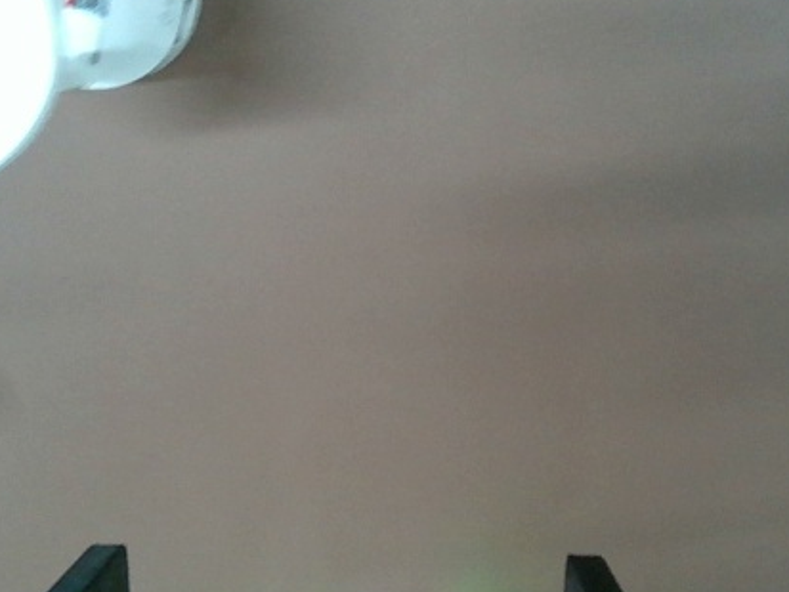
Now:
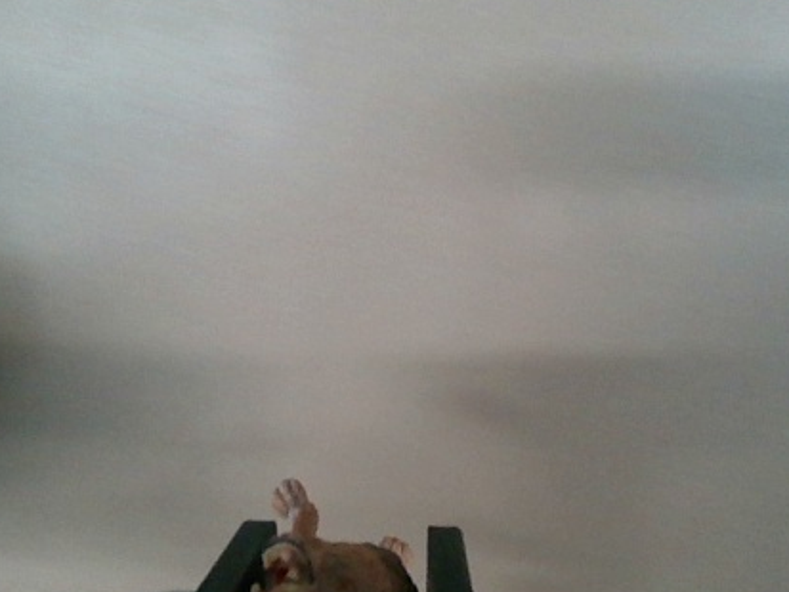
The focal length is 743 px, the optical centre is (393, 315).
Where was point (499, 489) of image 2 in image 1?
[570, 22]
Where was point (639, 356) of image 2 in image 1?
out of view
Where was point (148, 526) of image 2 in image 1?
[359, 83]
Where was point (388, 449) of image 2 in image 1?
[502, 4]
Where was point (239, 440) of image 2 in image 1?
[412, 12]
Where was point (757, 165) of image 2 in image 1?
out of view
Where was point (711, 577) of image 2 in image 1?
[701, 65]
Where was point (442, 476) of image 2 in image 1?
[535, 18]
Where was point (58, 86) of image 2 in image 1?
out of view
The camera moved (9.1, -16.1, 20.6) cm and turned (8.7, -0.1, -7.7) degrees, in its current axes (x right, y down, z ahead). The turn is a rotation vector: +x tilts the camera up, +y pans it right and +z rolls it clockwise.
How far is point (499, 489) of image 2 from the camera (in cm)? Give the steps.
In image 1: (570, 22)
Lens distortion: small
With the camera's turn undone = (570, 22) rotated by (-8.7, 0.1, 7.7) degrees = (592, 170)
Disparity in y = 170 - 489 = -319 px
Pixels from centre = 170 - 315 = -145 px
Depth = (focal length * move down - pixels from centre * move ahead) / disparity = (743 * (-16.1) - (-145) * 20.6) / (-319) = (-11962.3 - (-2987)) / (-319) = -8975.3 / (-319) = 28.1 cm
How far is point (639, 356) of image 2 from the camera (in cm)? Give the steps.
In image 1: out of view, so can't triangulate
Estimated depth ≈ 26.0 cm
